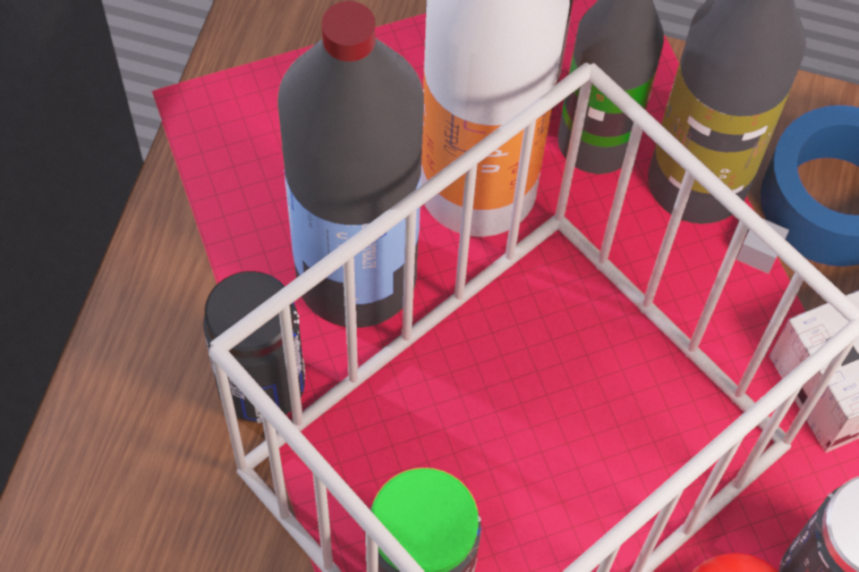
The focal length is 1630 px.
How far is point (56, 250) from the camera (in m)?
1.563
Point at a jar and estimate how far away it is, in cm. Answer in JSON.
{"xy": [429, 521], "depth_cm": 99.3}
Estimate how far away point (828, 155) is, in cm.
123.9
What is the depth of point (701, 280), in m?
1.192
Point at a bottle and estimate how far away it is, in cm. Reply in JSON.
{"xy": [351, 160], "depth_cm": 95.8}
